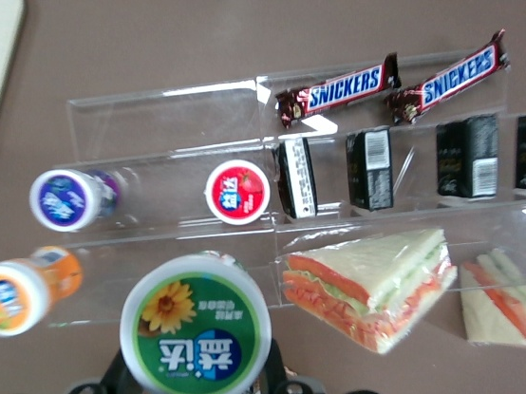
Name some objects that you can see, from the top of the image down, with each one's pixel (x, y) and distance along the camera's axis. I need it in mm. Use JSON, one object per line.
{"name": "snickers chocolate bar", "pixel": [294, 104], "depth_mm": 420}
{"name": "snickers chocolate bar", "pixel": [406, 104], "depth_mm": 413}
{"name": "clear plastic display rack", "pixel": [161, 148], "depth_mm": 471}
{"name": "black small box", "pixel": [466, 150], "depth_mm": 325}
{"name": "black small box", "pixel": [368, 152], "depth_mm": 326}
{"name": "wrapped sandwich", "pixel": [494, 289], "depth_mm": 422}
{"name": "wrapped sandwich", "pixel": [372, 290], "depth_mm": 232}

